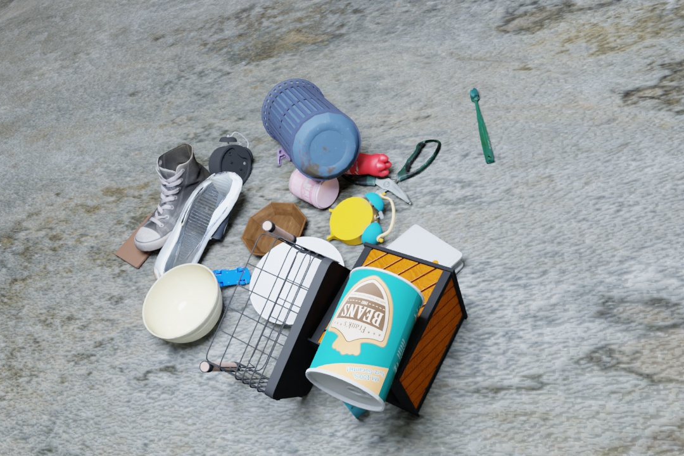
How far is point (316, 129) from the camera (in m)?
1.038
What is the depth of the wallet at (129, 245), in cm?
125.2
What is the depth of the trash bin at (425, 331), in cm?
84.3
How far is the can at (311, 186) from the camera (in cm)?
111.6
